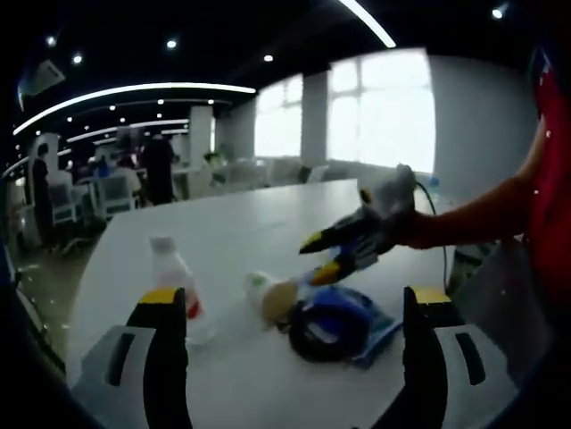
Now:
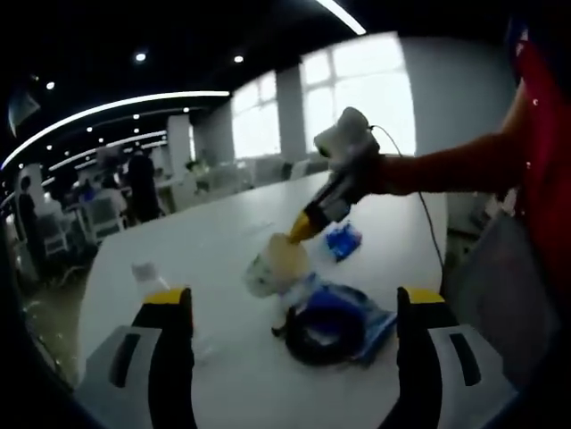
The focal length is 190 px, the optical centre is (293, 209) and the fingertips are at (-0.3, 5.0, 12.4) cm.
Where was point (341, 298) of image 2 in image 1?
[347, 300]
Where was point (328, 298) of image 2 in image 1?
[335, 299]
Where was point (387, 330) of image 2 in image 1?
[390, 335]
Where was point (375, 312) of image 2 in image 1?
[380, 317]
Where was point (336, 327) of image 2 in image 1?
[341, 327]
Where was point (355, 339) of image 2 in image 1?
[357, 341]
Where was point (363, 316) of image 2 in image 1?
[368, 320]
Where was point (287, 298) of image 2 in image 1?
[294, 294]
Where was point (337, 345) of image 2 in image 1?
[340, 344]
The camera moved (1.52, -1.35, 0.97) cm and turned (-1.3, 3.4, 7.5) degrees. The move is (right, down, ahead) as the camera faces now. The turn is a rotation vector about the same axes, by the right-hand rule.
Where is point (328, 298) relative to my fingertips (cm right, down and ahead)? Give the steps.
Match in image 1: (335, 299)
Lens distortion: small
Without the rotation = (335, 299) rotated by (1.3, -3.4, -7.5) degrees = (334, 287)
Disparity in y = 287 - 298 = -11 px
Pixels from centre = 287 - 209 = 78 px
Depth = (focal length * move down - pixels from centre * move ahead) / disparity = (190 * (-1.35) - 78 * 0.97) / (-11) = (-256.5 - 75.66) / (-11) = -332.16 / (-11) = 30.2 cm
Right of the camera ≈ 6.2 cm
Down from the camera ≈ 15.6 cm
From the fingertips = (right, down, depth) - fingertips = (6.2, 15.6, 30.2) - (-0.3, 5.0, 12.4) = (6.5, 10.6, 17.8) cm
Between the fingers? no
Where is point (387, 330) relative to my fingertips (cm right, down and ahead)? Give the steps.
Match in image 1: (390, 335)
Lens distortion: noticeable, but triangulation still works here
Without the rotation = (390, 335) rotated by (1.3, -3.4, -7.5) degrees = (389, 313)
Disparity in y = 313 - 330 = -17 px
Pixels from centre = 313 - 209 = 104 px
Depth = (focal length * move down - pixels from centre * move ahead) / disparity = (190 * (-1.35) - 104 * 0.97) / (-17) = (-256.5 - 100.88) / (-17) = -357.38 / (-17) = 21.0 cm
Right of the camera ≈ 13.8 cm
Down from the camera ≈ 17.6 cm
From the fingertips = (right, down, depth) - fingertips = (13.8, 17.6, 21.0) - (-0.3, 5.0, 12.4) = (14.1, 12.6, 8.6) cm
Between the fingers? no
